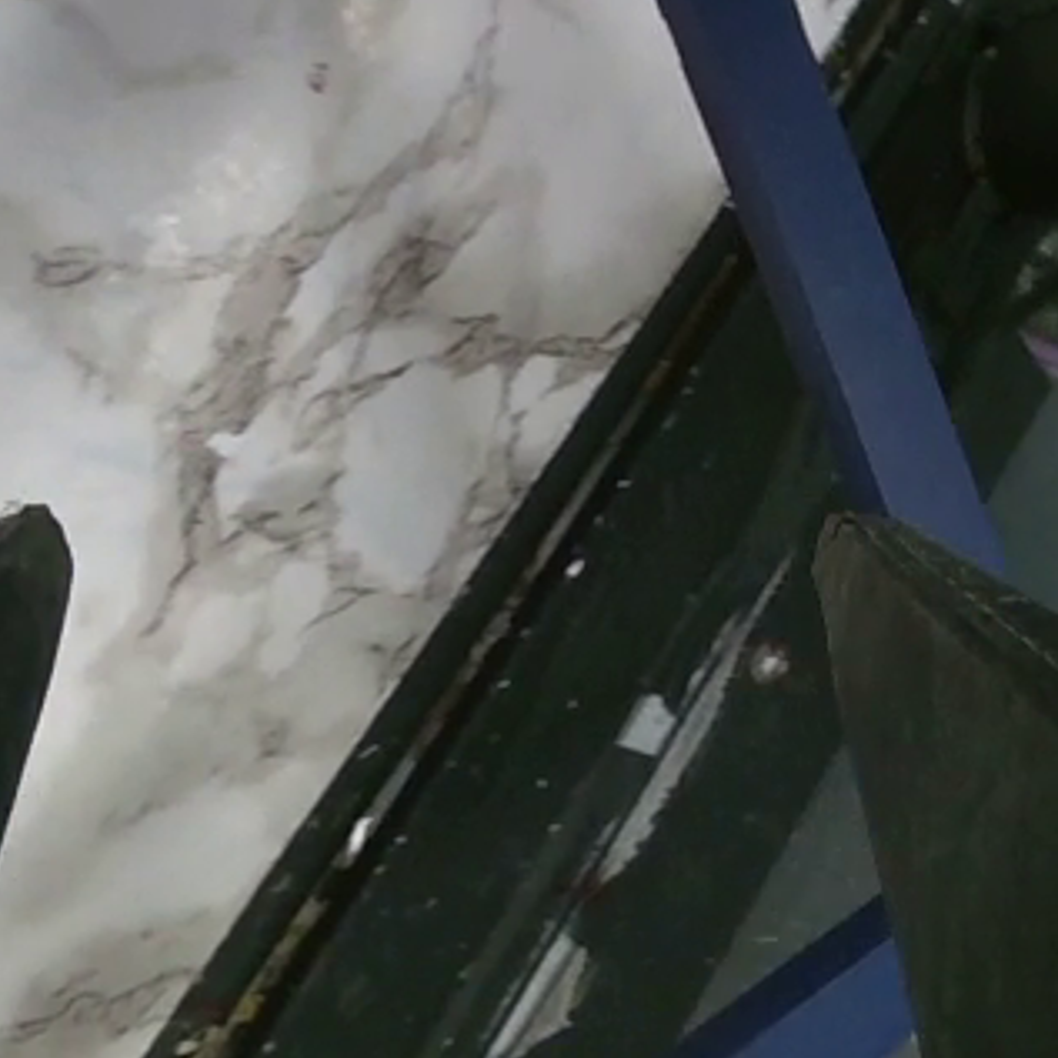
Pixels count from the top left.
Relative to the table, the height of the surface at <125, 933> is 0.0 centimeters.
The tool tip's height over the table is 14.6 centimeters.
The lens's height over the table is 27.2 centimeters.
